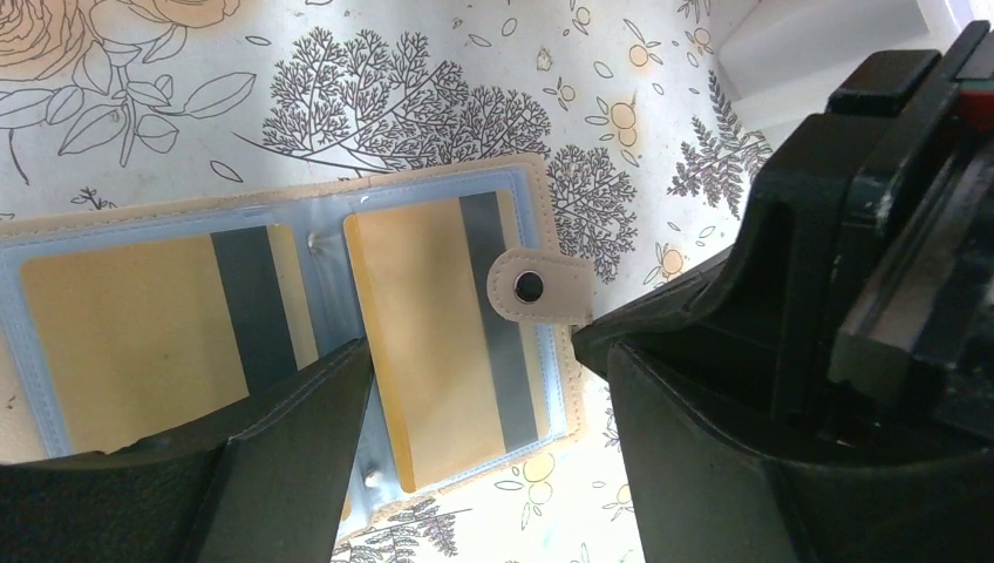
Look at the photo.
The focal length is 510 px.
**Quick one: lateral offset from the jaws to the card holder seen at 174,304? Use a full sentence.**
Laterally, the card holder seen at 174,304 lies away from the gripper tips by 82 mm to the left.

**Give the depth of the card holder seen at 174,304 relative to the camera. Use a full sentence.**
From the viewpoint of this photo, the card holder seen at 174,304 is 130 mm away.

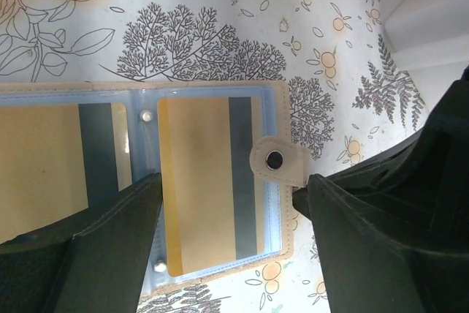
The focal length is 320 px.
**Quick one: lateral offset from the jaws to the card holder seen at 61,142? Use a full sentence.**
Laterally, the card holder seen at 61,142 lies away from the gripper tips by 75 mm to the left.

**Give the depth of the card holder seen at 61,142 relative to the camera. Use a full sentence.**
From the viewpoint of this photo, the card holder seen at 61,142 is 134 mm away.

